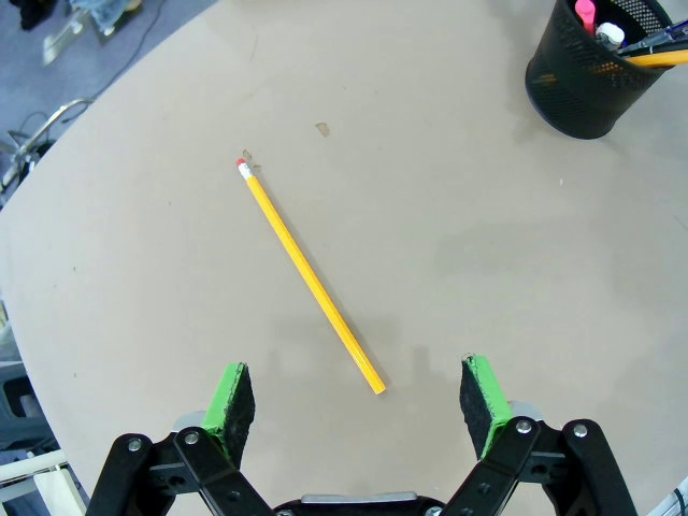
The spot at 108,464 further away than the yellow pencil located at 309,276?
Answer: No.
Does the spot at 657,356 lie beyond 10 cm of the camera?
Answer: Yes.
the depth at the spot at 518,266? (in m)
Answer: That's 0.234 m.
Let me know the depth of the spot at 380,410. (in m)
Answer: 0.238 m, roughly.
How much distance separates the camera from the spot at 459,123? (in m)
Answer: Roughly 0.249 m from the viewpoint.
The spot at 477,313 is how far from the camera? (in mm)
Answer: I'd estimate 235 mm.
